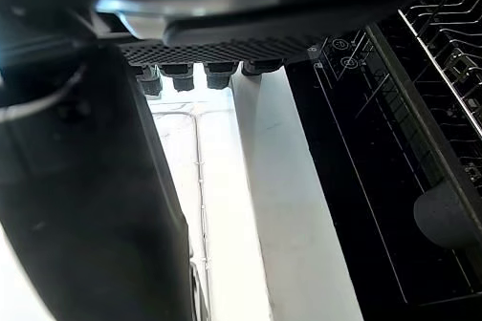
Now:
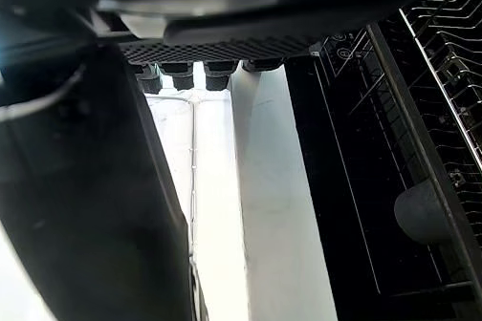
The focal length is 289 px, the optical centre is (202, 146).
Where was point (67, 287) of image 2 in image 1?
on the gripper
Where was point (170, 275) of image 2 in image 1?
on the gripper
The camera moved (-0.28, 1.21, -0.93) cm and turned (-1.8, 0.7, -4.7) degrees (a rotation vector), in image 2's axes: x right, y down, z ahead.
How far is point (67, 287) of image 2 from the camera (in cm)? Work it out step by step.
Match in image 1: it moves with the camera, so can't triangulate
Estimated depth ~ 6.0 cm
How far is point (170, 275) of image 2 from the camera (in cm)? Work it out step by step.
Match in image 1: it moves with the camera, so can't triangulate
Estimated depth ~ 6.4 cm
